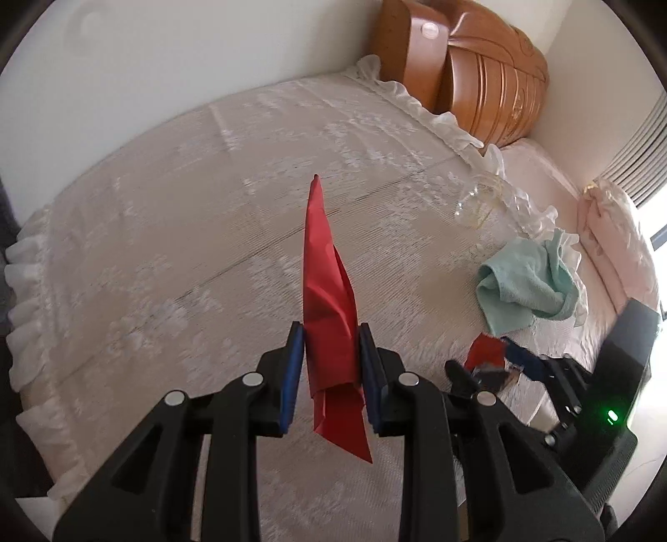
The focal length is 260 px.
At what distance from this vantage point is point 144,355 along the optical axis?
0.530 ft

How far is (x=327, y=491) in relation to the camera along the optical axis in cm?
13.8

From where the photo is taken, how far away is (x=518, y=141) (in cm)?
101.2

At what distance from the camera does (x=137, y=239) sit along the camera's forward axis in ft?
0.66

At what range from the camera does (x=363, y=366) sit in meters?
0.10

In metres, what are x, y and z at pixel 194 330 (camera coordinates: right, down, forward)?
(-0.104, 0.045, 0.177)

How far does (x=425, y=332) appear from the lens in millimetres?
200

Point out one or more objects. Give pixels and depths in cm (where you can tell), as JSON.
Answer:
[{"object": "lace-covered table", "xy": [167, 250]}, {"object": "long red plastic wrapper", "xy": [327, 300], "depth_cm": 11.9}]

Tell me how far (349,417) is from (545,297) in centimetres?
23.3

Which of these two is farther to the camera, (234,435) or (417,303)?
(417,303)

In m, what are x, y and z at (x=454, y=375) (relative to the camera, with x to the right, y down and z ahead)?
(0.091, 0.076, 0.160)

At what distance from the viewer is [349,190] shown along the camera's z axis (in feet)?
0.83

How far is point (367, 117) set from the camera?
1.051ft

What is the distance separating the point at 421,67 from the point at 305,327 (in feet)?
1.67

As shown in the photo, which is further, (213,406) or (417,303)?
(417,303)

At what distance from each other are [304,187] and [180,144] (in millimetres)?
189

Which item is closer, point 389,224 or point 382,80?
point 389,224

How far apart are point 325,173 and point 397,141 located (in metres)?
0.12
